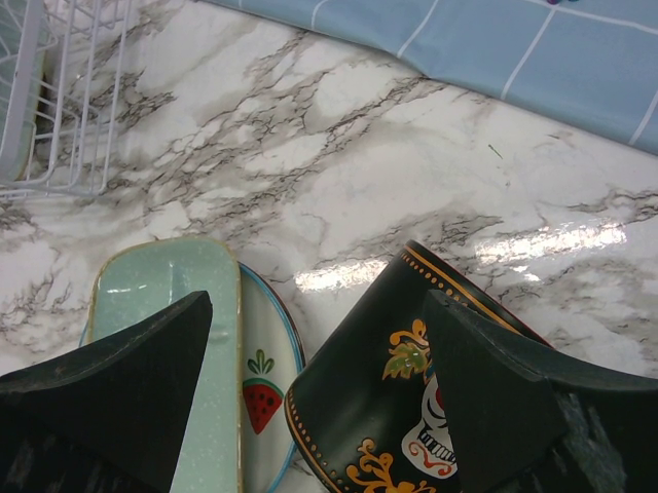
(1) Is the mint-green plate at x=142, y=279 less than 0.28 m away from the gripper tips or not? (yes/no)
Solution: Yes.
(2) What's the distance from the claw tips to the black decorated mug?
Solution: Approximately 0.063 m.
